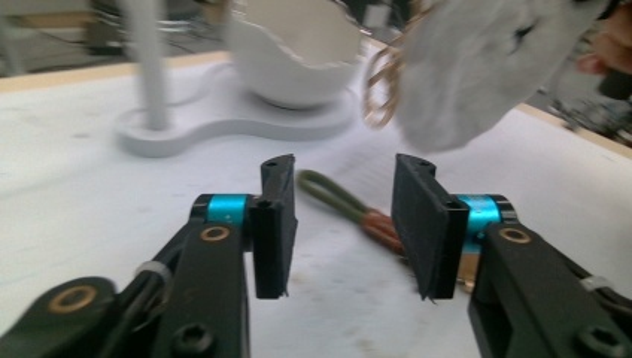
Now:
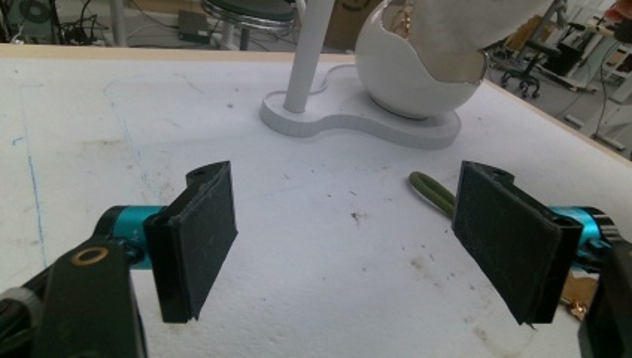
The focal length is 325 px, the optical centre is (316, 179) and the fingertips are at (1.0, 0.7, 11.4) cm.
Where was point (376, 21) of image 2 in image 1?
[234, 13]
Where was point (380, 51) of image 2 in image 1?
[247, 43]
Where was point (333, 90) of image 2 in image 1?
[215, 94]
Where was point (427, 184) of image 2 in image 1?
[314, 180]
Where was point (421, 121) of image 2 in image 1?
[311, 111]
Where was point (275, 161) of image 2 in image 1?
[131, 193]
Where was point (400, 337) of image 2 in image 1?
out of view
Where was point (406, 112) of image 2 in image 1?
[293, 104]
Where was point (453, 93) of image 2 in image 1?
[332, 76]
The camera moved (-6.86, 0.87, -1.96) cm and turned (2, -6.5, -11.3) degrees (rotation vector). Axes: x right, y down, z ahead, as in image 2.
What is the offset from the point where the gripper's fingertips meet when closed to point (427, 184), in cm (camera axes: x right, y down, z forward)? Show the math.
In image 1: (314, 180)
Lens distortion: small
Corrected for the turn = (314, 180) rotated by (-2, 6.5, 11.3) degrees = (349, 195)
Disparity in x = 349 - 427 = -78 px
Pixels from centre = 349 - 316 = 33 px
Depth = (focal length · move right - pixels from centre · move ahead) / disparity = (325 · (-6.86) - 33 · (-1.96)) / (-78) = (-2229.5 - (-64.68)) / (-78) = -2164.82 / (-78) = 27.8 cm
Right of the camera = (x - centre x) · depth / focal length = (427 - 316) · 27.8 / 325 = 9.5 cm
Down from the camera = (y - centre y) · depth / focal length = (184 - 179) · 27.8 / 325 = 0.4 cm
From the fingertips = (right, down, depth) - fingertips = (9.5, 0.4, 27.8) - (1.0, 0.7, 11.4) = (8.5, -0.3, 16.4) cm
Is that point where the fingertips would close? no
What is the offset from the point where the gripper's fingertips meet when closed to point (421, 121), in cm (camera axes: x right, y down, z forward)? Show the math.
In image 1: (311, 111)
Lens distortion: small
Corrected for the turn = (311, 111) rotated by (-2, 6.5, 11.3) degrees = (360, 126)
Disparity in x = 360 - 421 = -61 px
Pixels from centre = 360 - 316 = 44 px
Depth = (focal length · move right - pixels from centre · move ahead) / disparity = (325 · (-6.86) - 44 · (-1.96)) / (-61) = (-2229.5 - (-86.24)) / (-61) = -2143.26 / (-61) = 35.1 cm
Right of the camera = (x - centre x) · depth / focal length = (421 - 316) · 35.1 / 325 = 11.3 cm
Down from the camera = (y - centre y) · depth / focal length = (121 - 179) · 35.1 / 325 = -6.3 cm
From the fingertips = (right, down, depth) - fingertips = (11.3, -6.3, 35.1) - (1.0, 0.7, 11.4) = (10.3, -7.0, 23.7) cm
Is that point where the fingertips would close? no
